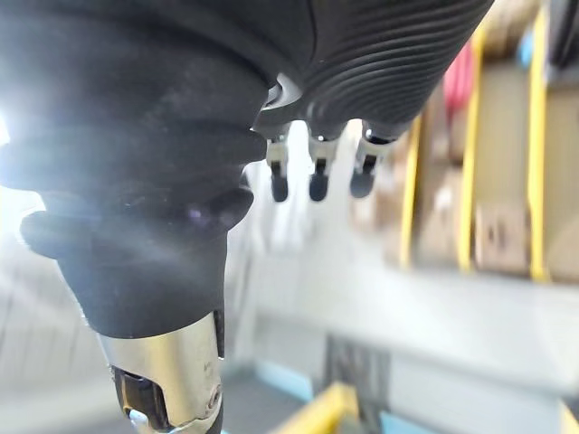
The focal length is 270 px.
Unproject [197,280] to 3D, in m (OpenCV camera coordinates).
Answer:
(-0.024, 0.015, 0.078)

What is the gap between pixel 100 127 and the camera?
1.82 inches

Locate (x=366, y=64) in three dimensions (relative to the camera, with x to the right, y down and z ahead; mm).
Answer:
(19, -37, 62)

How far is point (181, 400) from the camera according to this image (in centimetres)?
9.3

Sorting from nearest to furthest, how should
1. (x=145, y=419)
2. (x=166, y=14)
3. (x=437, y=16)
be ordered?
1. (x=166, y=14)
2. (x=437, y=16)
3. (x=145, y=419)

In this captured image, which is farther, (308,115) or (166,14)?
(308,115)

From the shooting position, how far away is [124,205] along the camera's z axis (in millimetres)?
53

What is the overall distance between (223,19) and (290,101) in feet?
0.138

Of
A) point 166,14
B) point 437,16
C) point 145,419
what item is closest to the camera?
point 166,14

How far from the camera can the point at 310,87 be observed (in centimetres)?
7.8

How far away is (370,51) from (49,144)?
0.063 meters

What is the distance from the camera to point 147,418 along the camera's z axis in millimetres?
86

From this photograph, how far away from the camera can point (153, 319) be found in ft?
0.273

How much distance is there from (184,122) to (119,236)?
0.026 m

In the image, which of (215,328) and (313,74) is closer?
(313,74)

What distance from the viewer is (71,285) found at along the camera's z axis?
63mm

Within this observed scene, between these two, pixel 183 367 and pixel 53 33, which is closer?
pixel 53 33

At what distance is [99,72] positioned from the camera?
43 millimetres

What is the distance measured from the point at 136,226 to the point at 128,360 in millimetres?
56

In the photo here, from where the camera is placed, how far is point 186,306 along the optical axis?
0.085 m

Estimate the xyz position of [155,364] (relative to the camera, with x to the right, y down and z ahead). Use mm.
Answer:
(-41, 45, 89)
